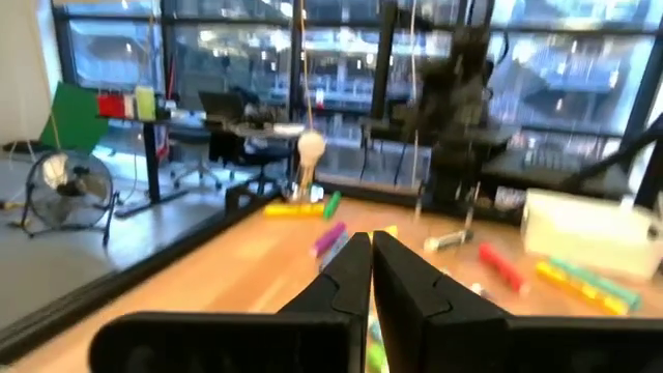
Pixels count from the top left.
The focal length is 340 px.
Q1. Check whether the distance from the camera to point (234,85) is below 660 centimetres.
A1. Yes.

Q2. Check whether the distance from the camera to point (431,247) is below 30 centimetres.
A2. No.

Q3. Check whether the distance from the camera to point (517,105) is below 750 centimetres.
A3. Yes.

Q4. Check whether the distance from the camera to point (166,77) is below 800 centimetres.
A4. Yes.

Q5. Check whether the distance from the camera to point (339,25) is below 170 centimetres.
A5. No.

